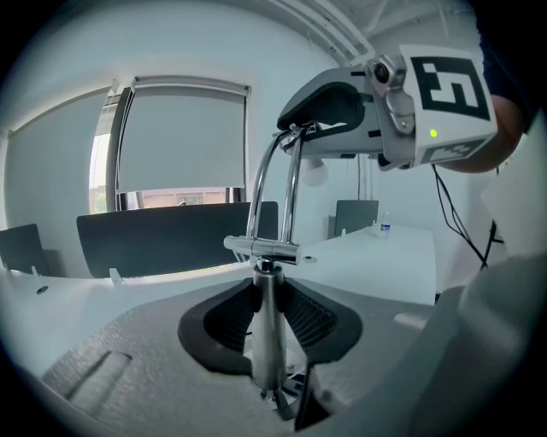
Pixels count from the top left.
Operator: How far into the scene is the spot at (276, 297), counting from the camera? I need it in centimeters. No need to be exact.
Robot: 10
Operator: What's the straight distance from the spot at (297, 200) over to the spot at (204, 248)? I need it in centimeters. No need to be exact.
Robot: 54
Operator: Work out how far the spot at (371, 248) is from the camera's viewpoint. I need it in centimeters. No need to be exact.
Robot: 62
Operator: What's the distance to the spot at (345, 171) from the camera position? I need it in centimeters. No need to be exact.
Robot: 99
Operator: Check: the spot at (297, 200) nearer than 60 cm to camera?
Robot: no
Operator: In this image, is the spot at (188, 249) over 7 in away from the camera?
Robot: yes
